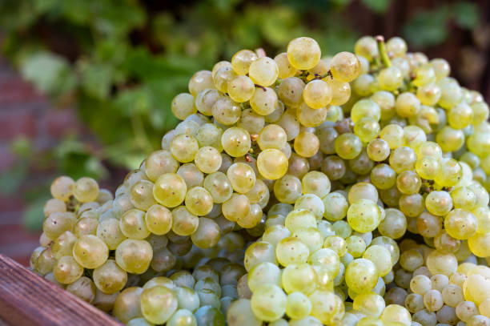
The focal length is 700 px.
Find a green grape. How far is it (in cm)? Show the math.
Location: (134, 255)
Endpoints: (115, 254), (152, 256)
Apparent size = √((152 − 115)² + (256 − 254)²) = 37 px
Actual size ≈ 1.5 cm
Depth = focal length × actual size ÷ apparent size = 700 × 1.5 ÷ 37 = 28.4 cm
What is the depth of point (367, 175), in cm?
32.7
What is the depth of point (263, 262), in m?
0.281
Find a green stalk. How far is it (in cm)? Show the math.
Location: (383, 50)
Endpoints: (378, 35), (387, 66)
Apparent size = √((387 − 378)² + (66 − 35)²) = 32 px
Actual size ≈ 1.6 cm
Depth = focal length × actual size ÷ apparent size = 700 × 1.6 ÷ 32 = 35.0 cm
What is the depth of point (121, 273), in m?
0.291
